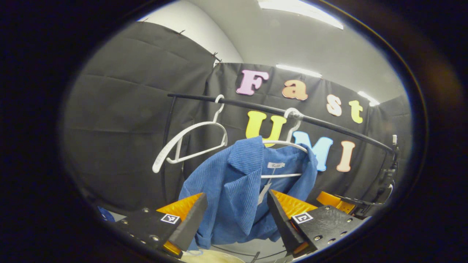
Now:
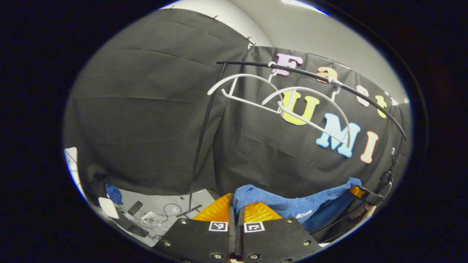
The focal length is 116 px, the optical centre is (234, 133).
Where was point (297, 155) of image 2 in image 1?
hidden
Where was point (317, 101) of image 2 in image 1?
[284, 120]
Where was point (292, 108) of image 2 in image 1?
[258, 130]
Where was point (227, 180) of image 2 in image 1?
hidden
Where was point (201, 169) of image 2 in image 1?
[175, 196]
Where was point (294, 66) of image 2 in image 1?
[259, 84]
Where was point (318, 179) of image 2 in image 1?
hidden
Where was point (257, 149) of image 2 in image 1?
hidden
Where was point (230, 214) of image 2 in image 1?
on the gripper
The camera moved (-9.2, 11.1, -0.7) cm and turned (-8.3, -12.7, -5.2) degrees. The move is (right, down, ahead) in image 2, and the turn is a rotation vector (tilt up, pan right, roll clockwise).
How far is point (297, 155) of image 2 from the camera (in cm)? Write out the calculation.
Same point in image 1: hidden, so can't triangulate
Depth ≈ 83.6 cm
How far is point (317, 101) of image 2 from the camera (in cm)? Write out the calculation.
Same point in image 1: (284, 120)
Lens distortion: too large to triangulate
Depth ≈ 80.4 cm
